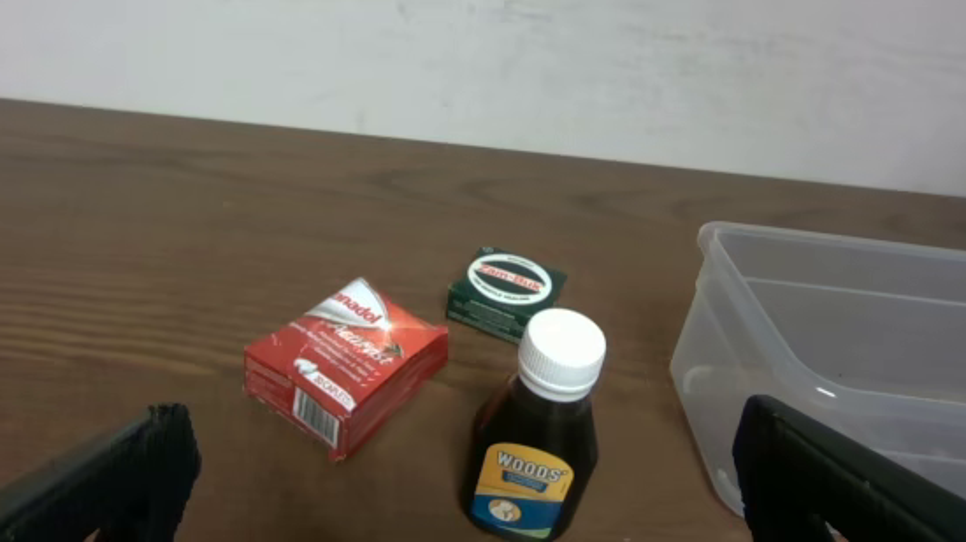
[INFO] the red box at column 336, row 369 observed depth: 28.1 cm.
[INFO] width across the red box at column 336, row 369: 8.1 cm.
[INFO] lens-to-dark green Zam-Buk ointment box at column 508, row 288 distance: 37.0 cm.
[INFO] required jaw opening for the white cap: 2.9 cm.
